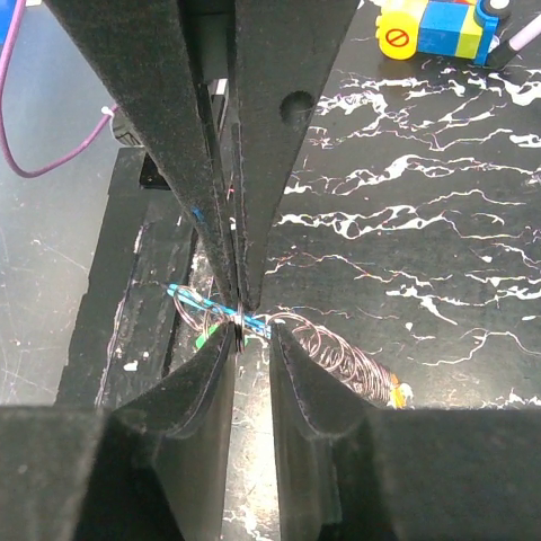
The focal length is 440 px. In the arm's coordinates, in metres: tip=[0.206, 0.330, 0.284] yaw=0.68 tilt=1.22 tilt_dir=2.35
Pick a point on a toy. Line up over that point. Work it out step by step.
Toy: pixel (434, 27)
Going straight down, the gripper lands at: (335, 394)
Offset right in the image ≈ 0.120 m
Offset up in the image ≈ 0.333 m
Image right, in the arm's axes = (cos(yaw), sin(yaw)) = (cos(0.68), sin(0.68)) = (0.778, 0.629)
Image up, in the arm's axes = (-sin(yaw), cos(yaw)) = (-0.629, 0.778)
Move = offset right × image right + offset up × image up = 0.120 × (0.778, 0.629) + 0.333 × (-0.629, 0.778) = (-0.116, 0.335) m
Goal = tip + move = (0.206, 0.330) + (-0.116, 0.335) = (0.090, 0.665) m
Length of the move = √((-0.116)² + 0.335²) = 0.355 m
Already lined up (within 0.02 m)? 0.355 ≥ 0.02, so no
